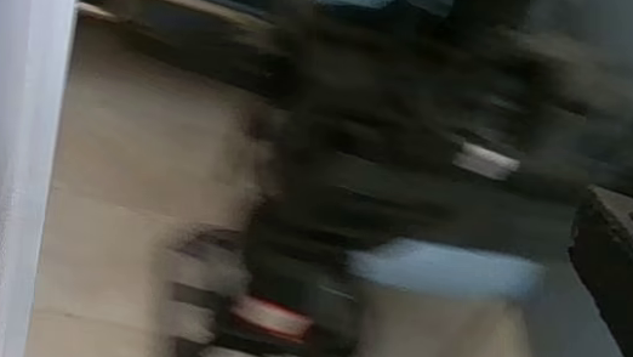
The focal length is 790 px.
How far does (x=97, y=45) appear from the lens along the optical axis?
2.319 meters

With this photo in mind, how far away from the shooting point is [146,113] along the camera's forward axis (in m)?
2.192

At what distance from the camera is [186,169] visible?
2088 millimetres

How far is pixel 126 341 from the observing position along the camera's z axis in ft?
5.296

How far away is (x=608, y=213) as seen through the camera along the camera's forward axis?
0.130 m

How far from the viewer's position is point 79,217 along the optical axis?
180.7 centimetres
